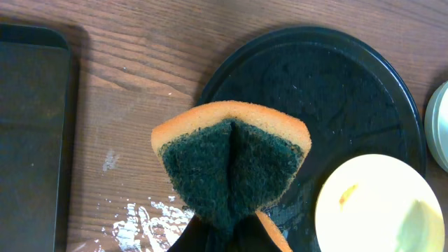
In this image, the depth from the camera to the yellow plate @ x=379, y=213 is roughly 33.2 cm.
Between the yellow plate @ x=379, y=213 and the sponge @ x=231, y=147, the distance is 36.6 cm.
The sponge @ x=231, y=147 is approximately 3.9 cm in width.
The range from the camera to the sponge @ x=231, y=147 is 7.0 cm.
